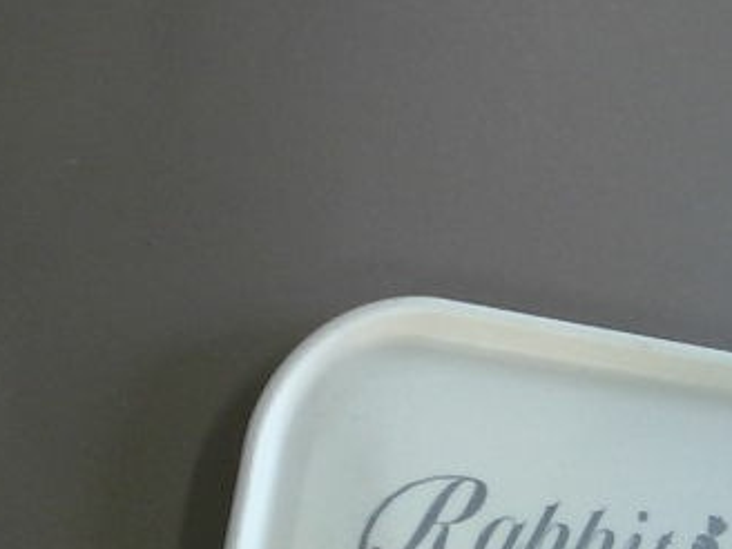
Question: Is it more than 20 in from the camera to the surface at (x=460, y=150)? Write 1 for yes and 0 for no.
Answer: 0

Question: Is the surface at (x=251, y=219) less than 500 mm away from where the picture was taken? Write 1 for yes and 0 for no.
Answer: 1

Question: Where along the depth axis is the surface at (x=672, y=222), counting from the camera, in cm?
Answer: 24.4 cm

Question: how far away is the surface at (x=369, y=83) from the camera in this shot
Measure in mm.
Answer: 224 mm

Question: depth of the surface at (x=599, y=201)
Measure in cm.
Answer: 23.8 cm

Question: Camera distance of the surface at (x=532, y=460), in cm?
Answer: 22.8 cm

